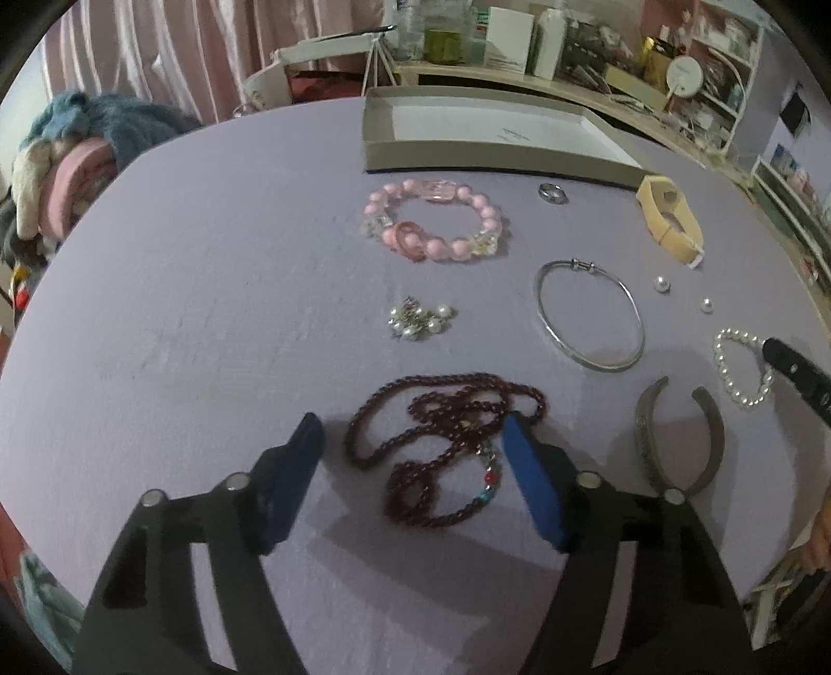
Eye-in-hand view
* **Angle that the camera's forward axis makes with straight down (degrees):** 31°
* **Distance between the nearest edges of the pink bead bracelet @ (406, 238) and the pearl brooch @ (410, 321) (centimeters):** 2.5 cm
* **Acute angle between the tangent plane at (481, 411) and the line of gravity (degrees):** 89°
